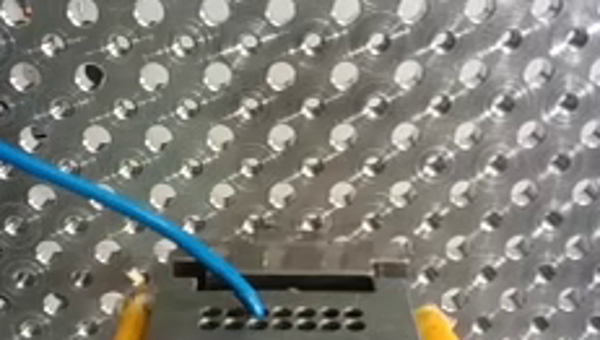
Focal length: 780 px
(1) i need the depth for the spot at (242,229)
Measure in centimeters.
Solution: about 26.3cm
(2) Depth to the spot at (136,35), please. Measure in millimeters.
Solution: about 241mm
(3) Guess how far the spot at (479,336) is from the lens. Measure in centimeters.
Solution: about 27.9cm
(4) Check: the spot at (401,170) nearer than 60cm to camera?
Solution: yes
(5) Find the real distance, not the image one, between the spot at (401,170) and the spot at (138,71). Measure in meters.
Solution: about 0.090m
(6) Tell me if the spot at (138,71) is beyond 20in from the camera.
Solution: no
